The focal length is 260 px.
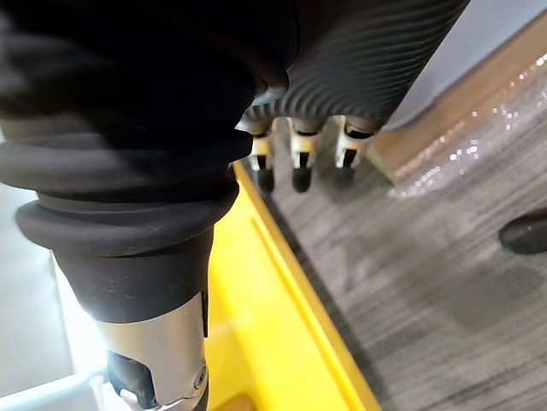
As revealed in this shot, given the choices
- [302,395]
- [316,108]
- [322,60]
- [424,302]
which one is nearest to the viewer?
[322,60]

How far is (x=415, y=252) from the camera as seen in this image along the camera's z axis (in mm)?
495

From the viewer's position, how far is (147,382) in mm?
72

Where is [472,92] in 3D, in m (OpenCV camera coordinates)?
(0.296, -0.189, 0.381)

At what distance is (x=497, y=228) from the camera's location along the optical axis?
438 millimetres

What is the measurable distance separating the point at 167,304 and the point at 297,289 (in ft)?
1.197

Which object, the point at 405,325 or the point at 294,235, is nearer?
the point at 405,325

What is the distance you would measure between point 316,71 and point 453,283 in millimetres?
516

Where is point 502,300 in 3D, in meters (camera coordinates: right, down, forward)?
(0.378, 0.131, 0.427)

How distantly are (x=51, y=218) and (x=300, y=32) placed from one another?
0.067 m

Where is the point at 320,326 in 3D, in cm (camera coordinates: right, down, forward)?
(7.4, 15.8, 38.8)

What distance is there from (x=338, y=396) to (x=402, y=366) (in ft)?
0.675

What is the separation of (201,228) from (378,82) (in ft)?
0.258

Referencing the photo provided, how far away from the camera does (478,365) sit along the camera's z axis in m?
0.436

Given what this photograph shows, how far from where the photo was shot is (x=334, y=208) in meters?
0.581

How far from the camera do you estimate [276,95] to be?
72mm

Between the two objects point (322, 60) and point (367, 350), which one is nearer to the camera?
point (322, 60)

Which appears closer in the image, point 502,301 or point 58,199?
point 58,199

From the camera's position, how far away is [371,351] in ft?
1.702

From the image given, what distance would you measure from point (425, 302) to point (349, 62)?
519 millimetres

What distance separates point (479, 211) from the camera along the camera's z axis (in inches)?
17.75

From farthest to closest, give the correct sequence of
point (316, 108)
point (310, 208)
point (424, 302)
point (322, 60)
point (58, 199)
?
point (310, 208) → point (424, 302) → point (316, 108) → point (322, 60) → point (58, 199)

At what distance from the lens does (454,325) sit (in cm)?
45.7
